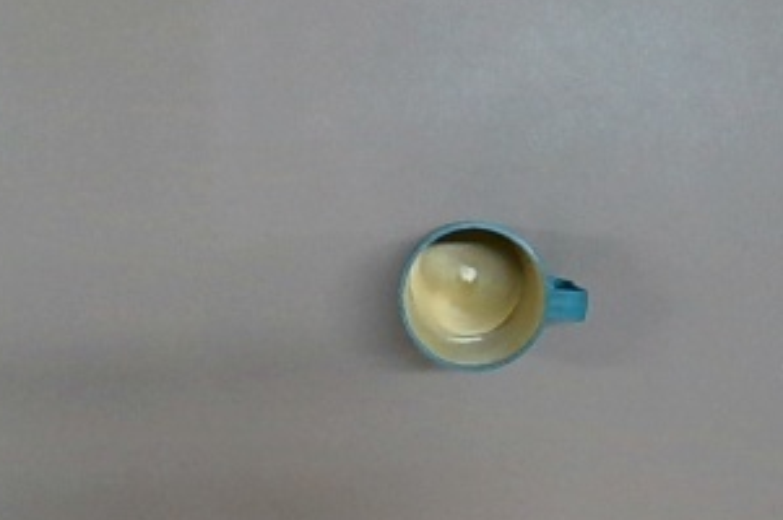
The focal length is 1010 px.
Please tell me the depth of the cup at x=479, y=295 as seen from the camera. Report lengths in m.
About 0.637 m from the camera.
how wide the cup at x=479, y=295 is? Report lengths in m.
I'd put it at 0.092 m.
